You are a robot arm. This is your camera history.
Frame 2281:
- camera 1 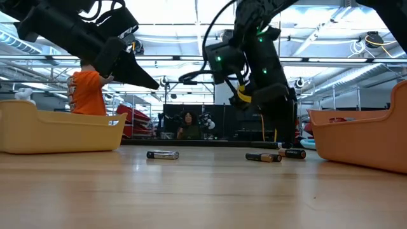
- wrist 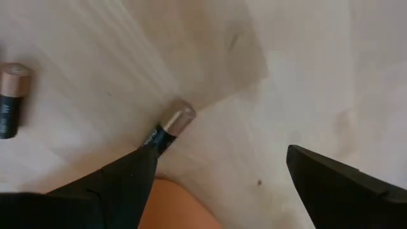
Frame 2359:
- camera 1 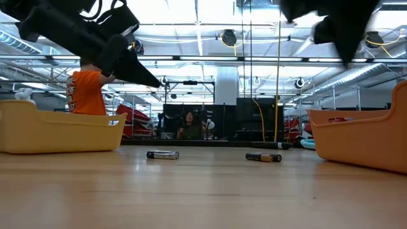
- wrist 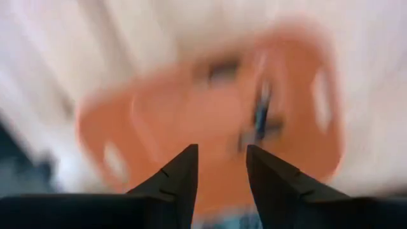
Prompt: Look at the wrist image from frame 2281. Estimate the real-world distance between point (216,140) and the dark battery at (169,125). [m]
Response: 0.037 m

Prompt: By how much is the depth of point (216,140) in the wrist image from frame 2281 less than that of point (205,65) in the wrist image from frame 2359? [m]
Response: 0.079 m

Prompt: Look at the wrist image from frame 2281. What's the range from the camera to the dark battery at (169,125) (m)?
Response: 0.118 m

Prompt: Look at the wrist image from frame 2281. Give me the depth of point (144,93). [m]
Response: 0.113 m

